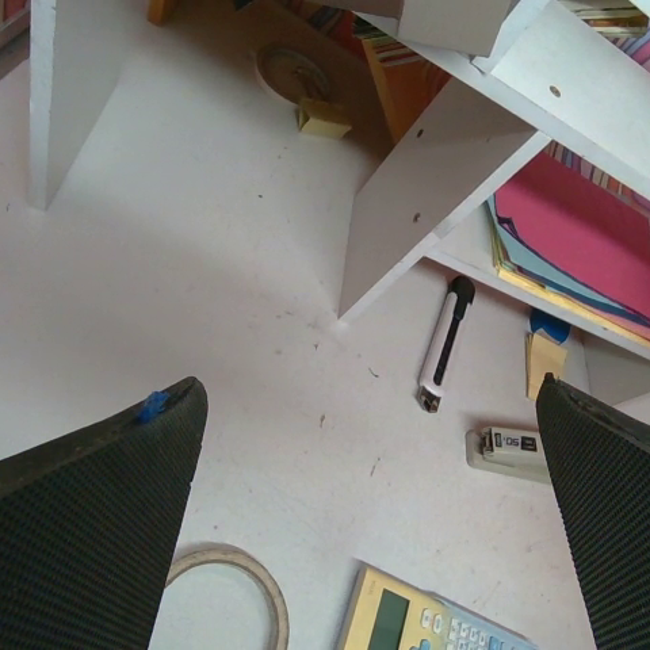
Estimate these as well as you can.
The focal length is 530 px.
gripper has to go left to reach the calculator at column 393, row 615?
No.

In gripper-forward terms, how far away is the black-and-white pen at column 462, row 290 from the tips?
29.4 cm.

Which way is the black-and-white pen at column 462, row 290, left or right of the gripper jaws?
Right.

